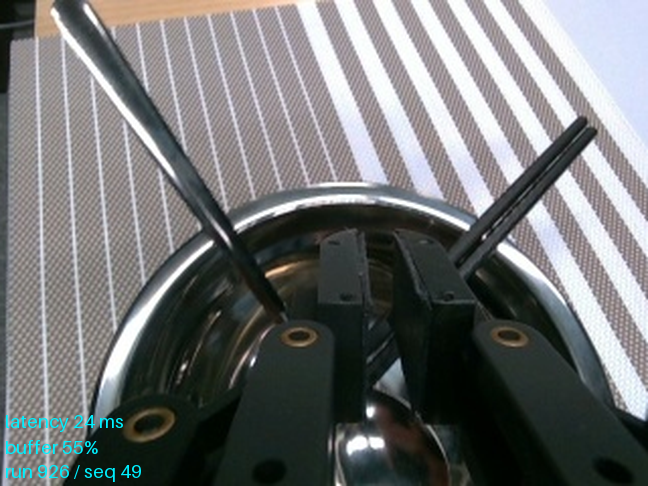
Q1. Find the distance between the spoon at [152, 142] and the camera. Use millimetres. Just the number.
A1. 122

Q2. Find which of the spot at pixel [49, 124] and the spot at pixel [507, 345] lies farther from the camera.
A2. spot at pixel [49, 124]

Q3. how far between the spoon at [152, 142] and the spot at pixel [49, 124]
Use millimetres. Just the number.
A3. 123

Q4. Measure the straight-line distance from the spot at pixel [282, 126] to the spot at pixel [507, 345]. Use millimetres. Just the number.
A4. 171

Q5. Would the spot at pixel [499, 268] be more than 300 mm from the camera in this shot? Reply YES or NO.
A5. NO

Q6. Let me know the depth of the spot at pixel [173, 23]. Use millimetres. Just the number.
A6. 241

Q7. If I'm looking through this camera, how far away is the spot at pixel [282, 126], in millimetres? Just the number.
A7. 215

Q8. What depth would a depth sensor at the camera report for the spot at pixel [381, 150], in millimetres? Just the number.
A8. 211

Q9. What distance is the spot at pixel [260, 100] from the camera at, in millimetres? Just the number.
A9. 221

